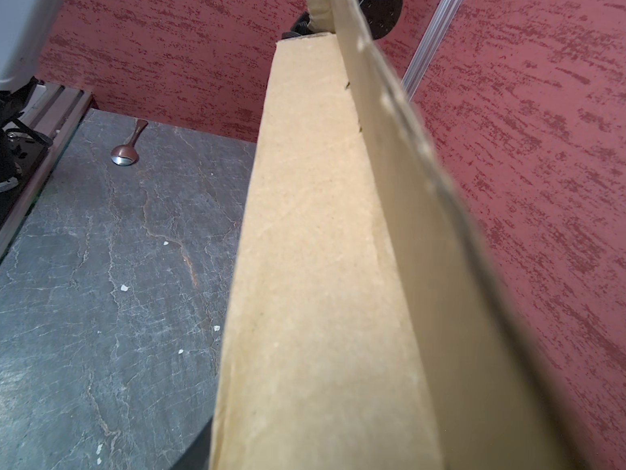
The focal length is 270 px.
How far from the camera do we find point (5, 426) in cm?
22.8

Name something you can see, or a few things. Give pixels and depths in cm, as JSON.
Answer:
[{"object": "spoon", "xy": [125, 154], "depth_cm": 48.2}]

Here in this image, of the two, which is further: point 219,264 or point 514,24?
point 514,24

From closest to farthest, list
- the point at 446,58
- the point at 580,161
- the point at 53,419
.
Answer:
the point at 53,419 → the point at 580,161 → the point at 446,58

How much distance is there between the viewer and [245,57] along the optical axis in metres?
0.62

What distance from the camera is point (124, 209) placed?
0.41 m

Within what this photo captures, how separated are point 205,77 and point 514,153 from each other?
0.68m

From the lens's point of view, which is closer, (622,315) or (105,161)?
(622,315)

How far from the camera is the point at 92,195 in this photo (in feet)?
1.34

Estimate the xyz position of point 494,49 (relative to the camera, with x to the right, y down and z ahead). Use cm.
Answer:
(38.7, -37.0, 55.2)

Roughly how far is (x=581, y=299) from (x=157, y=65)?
0.89 meters

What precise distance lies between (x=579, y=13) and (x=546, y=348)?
532 millimetres

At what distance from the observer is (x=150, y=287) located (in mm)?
345

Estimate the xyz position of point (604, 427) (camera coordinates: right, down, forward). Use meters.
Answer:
(0.433, 0.268, 0.387)

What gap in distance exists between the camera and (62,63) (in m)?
0.55

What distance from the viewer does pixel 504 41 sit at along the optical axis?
0.53 m

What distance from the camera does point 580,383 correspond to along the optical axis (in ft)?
1.35

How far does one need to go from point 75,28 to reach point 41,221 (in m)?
0.40
